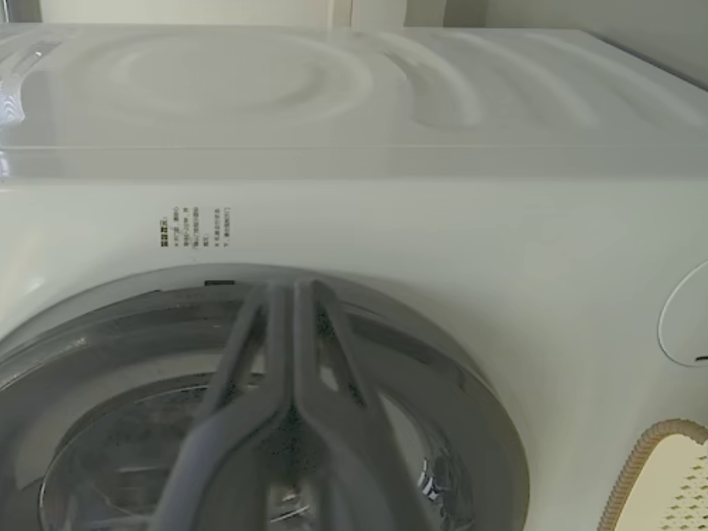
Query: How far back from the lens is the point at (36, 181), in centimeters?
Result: I'd say 39.5 centimeters.
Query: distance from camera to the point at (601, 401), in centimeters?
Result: Somewhere near 55.6 centimeters.
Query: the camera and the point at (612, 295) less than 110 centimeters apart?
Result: Yep
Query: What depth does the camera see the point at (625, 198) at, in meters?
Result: 0.458 meters from the camera.
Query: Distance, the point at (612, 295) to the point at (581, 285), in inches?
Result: I get 1.0 inches.
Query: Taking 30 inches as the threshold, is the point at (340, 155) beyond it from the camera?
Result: Nope
